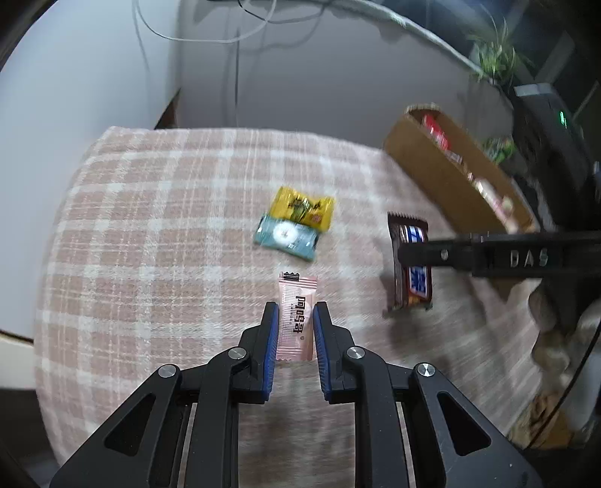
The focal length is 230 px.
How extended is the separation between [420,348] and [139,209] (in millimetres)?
255

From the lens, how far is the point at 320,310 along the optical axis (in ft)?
0.362

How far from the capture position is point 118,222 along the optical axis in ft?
0.462

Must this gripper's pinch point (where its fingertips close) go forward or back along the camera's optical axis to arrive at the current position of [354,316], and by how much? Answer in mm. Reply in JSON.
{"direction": "forward", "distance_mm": 29}

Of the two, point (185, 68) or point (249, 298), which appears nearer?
point (249, 298)

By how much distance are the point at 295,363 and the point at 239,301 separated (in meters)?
0.054

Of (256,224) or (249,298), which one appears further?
(256,224)

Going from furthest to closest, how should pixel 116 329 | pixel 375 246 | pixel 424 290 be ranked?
1. pixel 375 246
2. pixel 424 290
3. pixel 116 329

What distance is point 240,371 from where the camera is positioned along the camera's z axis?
72 millimetres

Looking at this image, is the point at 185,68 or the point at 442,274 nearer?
the point at 442,274

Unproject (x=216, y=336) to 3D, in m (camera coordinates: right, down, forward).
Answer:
(-0.049, 0.054, 0.130)

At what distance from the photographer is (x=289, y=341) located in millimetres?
116

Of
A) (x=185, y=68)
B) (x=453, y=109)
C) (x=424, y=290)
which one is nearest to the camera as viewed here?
(x=424, y=290)

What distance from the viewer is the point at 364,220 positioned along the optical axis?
20.0 centimetres

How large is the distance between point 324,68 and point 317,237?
53.9cm

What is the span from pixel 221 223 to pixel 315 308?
0.095 m

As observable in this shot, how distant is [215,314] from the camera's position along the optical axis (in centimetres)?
13.6

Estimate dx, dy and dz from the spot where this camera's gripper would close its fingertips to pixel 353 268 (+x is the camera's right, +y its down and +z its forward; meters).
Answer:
(0.045, -0.020, 0.046)

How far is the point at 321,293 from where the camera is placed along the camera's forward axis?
16.1 centimetres

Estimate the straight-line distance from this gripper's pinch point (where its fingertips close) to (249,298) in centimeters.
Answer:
3.4

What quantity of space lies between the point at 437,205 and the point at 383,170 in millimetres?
82

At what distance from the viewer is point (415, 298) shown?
15.4cm

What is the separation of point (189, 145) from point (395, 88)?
24.44 inches

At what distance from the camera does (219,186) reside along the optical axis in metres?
0.177

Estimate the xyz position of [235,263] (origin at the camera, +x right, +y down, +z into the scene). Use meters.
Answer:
(-0.041, 0.009, 0.155)

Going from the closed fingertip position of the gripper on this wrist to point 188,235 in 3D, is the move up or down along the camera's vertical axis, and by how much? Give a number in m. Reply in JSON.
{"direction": "up", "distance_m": 0.045}

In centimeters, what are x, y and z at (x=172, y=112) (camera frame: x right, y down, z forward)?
(-35.1, -38.9, 50.3)
